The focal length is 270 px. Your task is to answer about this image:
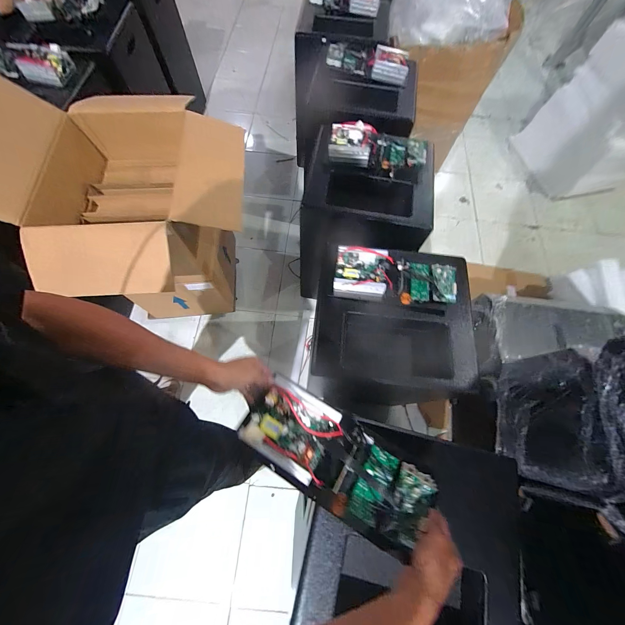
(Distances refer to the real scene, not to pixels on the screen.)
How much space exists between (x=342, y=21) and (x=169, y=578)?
96.64 inches

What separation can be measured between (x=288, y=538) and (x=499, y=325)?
4.098ft

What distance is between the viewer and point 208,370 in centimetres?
43.3

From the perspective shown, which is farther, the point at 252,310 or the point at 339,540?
the point at 252,310

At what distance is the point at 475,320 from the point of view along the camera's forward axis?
1.153 m

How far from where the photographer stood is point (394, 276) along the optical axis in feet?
2.357

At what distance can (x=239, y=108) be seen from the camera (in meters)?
2.115

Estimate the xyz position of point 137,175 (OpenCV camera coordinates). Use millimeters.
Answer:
(-660, -517, 1004)

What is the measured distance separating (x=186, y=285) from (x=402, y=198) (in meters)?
0.844

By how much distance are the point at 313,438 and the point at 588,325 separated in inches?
51.76

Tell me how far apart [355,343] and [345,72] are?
3.603 ft

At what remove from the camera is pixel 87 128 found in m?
0.910

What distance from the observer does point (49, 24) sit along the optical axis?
110.3 cm

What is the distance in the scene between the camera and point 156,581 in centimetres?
99.5

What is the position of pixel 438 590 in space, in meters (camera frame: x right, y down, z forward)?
(0.153, 0.338, 0.323)

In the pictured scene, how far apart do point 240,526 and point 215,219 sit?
126.3cm

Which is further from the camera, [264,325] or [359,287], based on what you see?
[264,325]

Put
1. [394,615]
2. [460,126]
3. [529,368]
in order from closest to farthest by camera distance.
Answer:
[394,615], [529,368], [460,126]

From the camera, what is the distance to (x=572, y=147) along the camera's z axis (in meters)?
1.560

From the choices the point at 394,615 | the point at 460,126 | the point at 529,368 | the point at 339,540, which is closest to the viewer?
the point at 394,615

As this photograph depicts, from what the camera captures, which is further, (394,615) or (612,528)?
(612,528)

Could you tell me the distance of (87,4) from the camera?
103.0cm

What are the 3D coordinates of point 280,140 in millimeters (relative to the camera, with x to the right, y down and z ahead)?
(-219, -1163, 1806)
